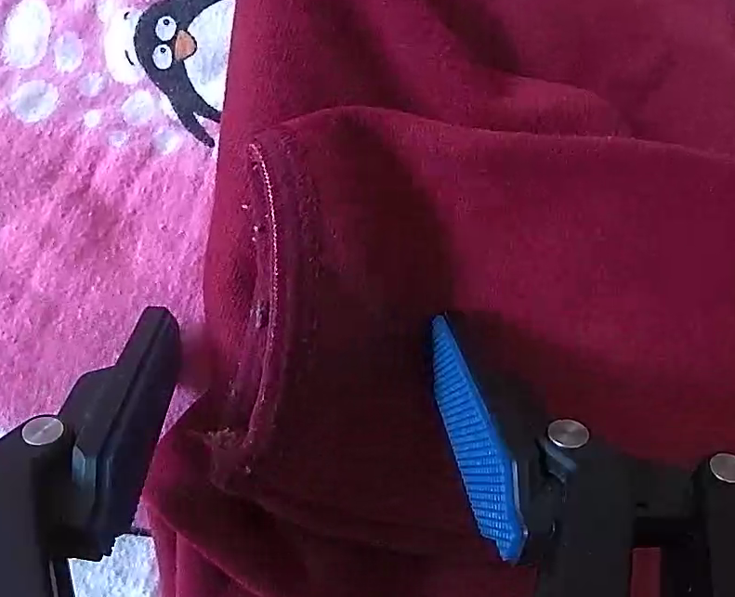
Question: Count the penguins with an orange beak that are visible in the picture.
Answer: One penguin

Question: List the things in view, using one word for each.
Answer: garment, blanket, penguin, gripper

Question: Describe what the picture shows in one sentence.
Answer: A black gripper with a blue ridged pad on one jaw is open over a dark red piece of fabric with a stitched edge, lying on a pink fabric printed with white spots and a cartoon penguin.

Question: Compute the norm of the vector from the dark red garment at (634, 214) to the point at (565, 405). I need it in inches.
Answer: Approximately 1.7 in.

